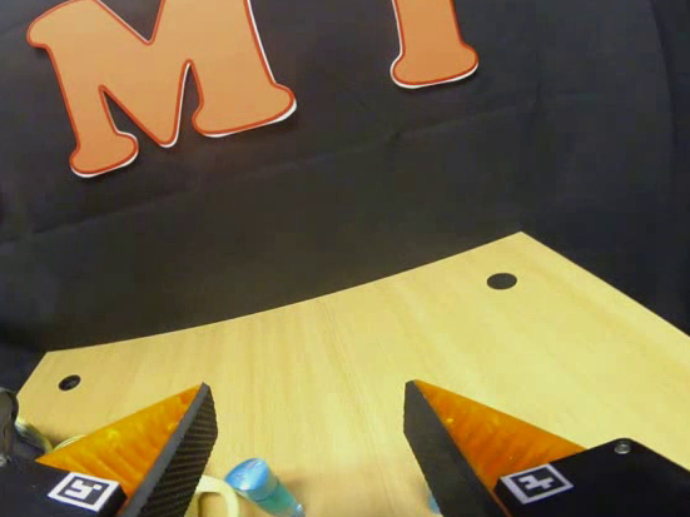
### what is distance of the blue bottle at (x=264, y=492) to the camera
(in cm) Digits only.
28.9

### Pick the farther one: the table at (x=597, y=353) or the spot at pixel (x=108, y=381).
spot at pixel (x=108, y=381)

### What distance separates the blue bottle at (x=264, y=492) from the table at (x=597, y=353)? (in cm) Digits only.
44.3

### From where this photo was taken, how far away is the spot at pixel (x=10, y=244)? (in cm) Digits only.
52.4

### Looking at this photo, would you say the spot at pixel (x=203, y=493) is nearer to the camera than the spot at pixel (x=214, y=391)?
Yes.

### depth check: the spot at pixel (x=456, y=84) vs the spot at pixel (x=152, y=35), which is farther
spot at pixel (x=456, y=84)

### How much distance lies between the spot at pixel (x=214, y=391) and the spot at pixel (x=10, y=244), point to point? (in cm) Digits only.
45.9

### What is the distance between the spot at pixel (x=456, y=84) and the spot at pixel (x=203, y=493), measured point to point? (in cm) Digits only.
75.2

